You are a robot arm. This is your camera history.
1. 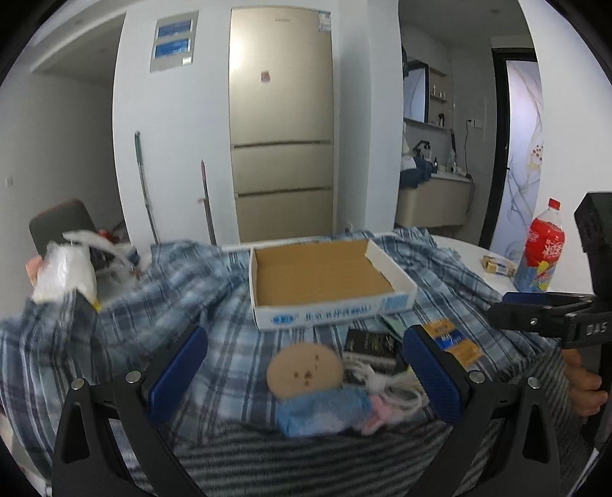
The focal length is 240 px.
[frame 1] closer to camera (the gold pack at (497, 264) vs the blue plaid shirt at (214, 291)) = The blue plaid shirt.
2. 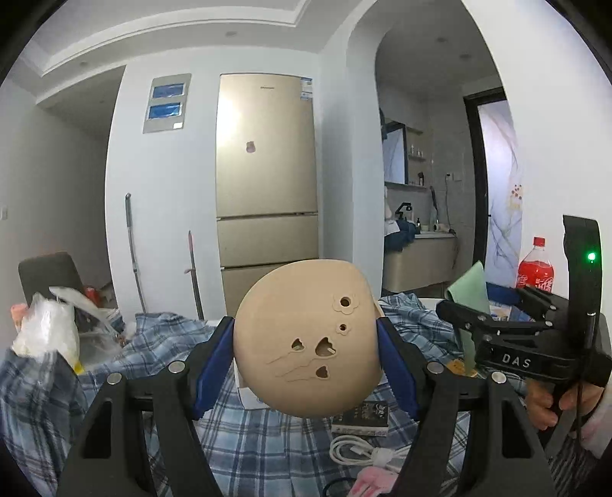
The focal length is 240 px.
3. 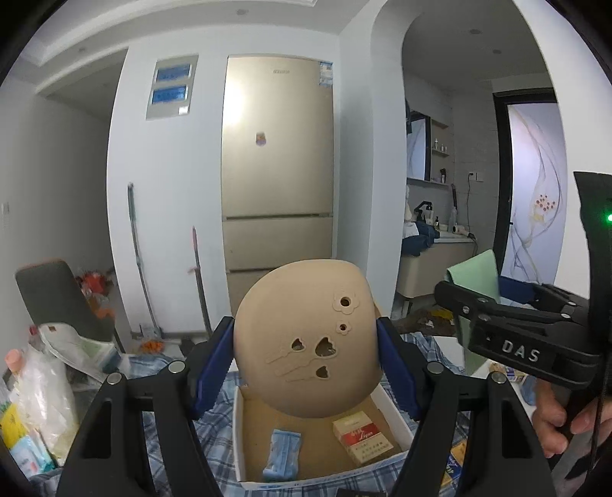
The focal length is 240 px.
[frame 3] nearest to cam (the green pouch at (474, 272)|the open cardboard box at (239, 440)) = The green pouch.
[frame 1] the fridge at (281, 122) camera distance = 98.8 centimeters.
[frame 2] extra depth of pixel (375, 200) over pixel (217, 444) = 121.6 centimeters.
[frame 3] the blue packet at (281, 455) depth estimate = 22.1 centimeters.
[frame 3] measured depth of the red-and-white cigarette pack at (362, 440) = 25.3 centimeters.
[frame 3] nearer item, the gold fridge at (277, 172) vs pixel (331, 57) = The gold fridge at (277, 172).
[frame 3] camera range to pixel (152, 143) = 117.2 centimeters.
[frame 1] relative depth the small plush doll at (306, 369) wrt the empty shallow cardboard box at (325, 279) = -18.4 centimeters.
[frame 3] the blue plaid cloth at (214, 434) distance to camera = 26.3 centimeters.
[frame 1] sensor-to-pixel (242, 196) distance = 111.4 centimeters.
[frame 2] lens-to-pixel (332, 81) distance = 135.9 centimeters.
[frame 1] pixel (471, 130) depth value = 149.4 centimeters.
